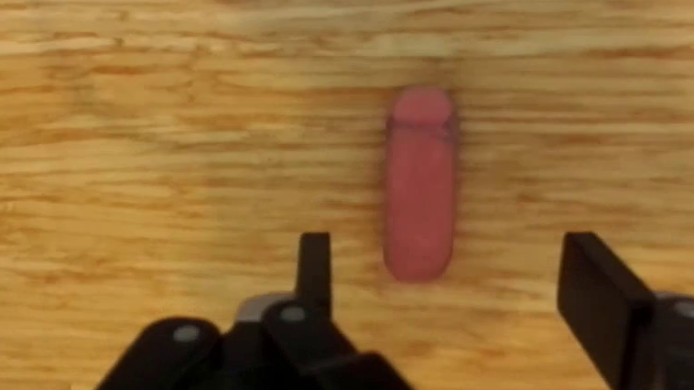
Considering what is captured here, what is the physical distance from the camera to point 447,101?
0.605 ft

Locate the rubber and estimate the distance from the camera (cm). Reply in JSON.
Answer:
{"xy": [421, 185], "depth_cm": 18.8}

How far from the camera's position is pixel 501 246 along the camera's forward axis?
0.207 meters

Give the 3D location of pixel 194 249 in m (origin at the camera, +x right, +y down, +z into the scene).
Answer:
(-0.050, 0.018, 0.218)

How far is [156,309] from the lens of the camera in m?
0.226

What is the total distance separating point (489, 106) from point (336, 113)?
44 mm

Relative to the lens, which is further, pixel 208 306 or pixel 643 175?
pixel 208 306

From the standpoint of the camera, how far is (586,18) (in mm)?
186

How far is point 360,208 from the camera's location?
0.208 metres

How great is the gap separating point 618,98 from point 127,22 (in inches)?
5.65

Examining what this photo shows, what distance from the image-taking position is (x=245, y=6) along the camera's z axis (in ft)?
0.637

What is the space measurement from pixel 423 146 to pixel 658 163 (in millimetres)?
69

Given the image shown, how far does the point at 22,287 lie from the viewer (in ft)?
0.749

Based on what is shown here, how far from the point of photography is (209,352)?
4.39 inches

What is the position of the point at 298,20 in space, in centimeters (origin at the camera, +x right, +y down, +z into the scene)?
(-1.4, -5.0, 19.4)

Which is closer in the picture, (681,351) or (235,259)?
(681,351)

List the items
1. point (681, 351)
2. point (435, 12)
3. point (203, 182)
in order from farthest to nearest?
point (203, 182)
point (435, 12)
point (681, 351)

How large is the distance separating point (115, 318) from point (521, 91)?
15.2 cm
